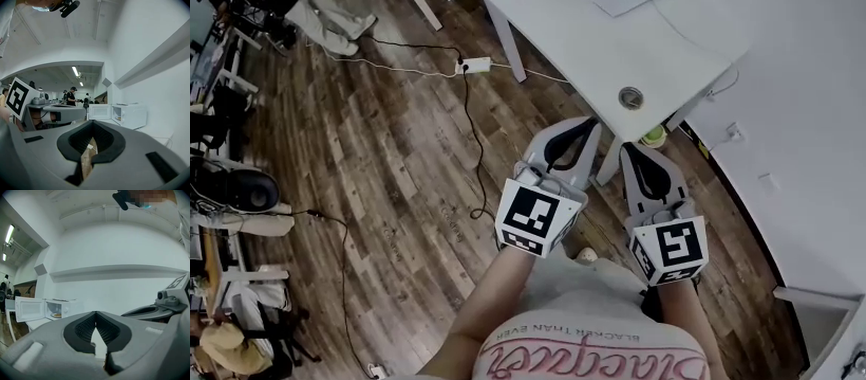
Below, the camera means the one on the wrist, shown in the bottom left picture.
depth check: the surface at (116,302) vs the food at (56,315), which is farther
The surface at (116,302)

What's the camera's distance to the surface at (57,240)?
About 105.3 centimeters

